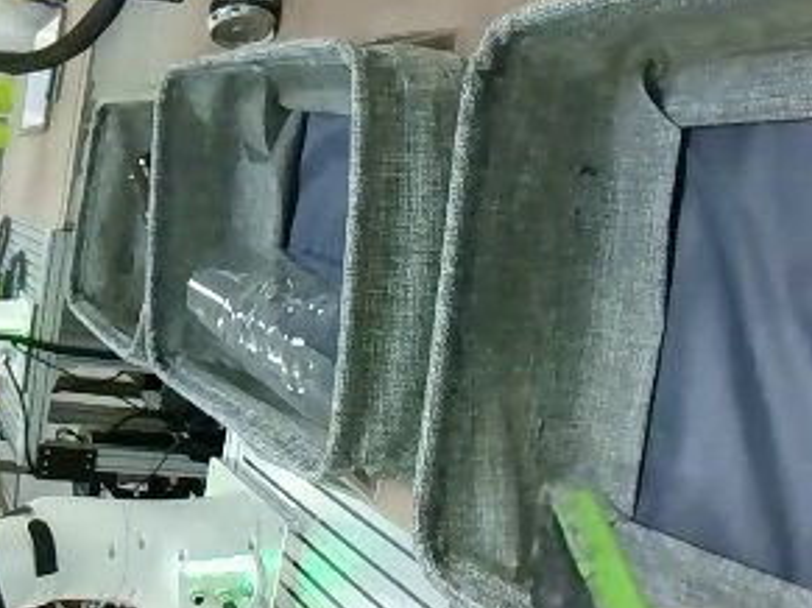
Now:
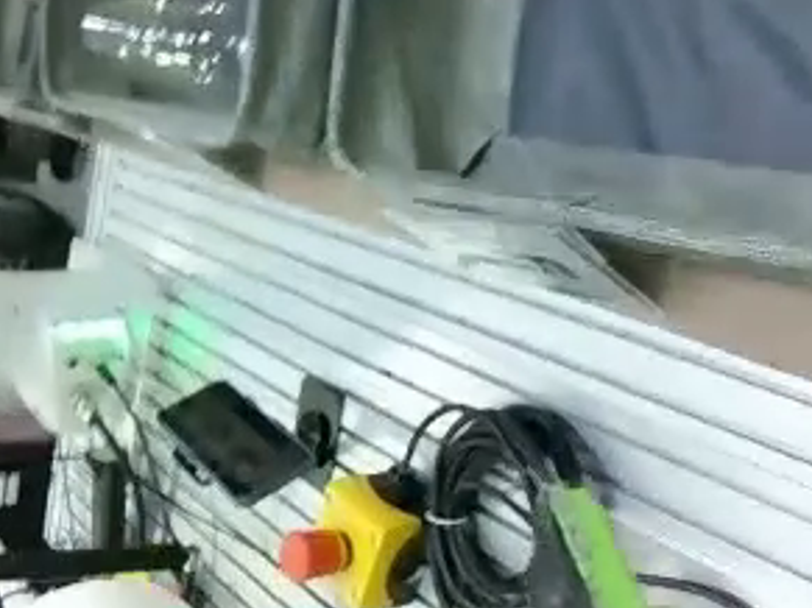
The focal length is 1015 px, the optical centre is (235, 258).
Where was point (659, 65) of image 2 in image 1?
[810, 465]
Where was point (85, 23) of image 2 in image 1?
[191, 288]
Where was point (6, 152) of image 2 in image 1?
hidden
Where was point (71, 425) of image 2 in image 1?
out of view
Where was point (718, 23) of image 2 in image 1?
out of view
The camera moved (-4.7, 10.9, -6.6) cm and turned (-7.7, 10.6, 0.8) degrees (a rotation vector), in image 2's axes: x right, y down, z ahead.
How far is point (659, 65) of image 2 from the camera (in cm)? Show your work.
Same point in image 1: (810, 465)
Lens distortion: too large to triangulate
Depth by eye ≈ 41.0 cm
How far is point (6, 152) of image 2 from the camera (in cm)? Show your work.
Same point in image 1: hidden, so can't triangulate
Depth by eye ≈ 281.7 cm
